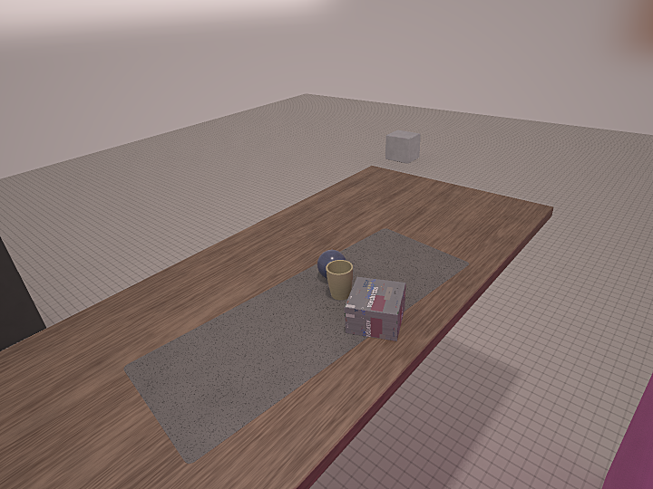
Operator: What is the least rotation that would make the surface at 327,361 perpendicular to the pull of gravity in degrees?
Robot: Roughly 1 deg.
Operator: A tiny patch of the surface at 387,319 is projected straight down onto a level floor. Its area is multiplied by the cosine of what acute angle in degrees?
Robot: Roughly 90 deg.
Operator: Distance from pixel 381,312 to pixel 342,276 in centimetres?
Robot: Roughly 12 cm.
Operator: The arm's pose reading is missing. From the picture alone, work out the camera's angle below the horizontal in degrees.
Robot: Roughly 30 deg.
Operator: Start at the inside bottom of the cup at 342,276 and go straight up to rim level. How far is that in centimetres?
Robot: Roughly 6 cm.
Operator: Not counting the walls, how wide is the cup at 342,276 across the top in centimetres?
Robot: Roughly 4 cm.
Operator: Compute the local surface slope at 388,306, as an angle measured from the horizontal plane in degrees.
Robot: Roughly 0 deg.
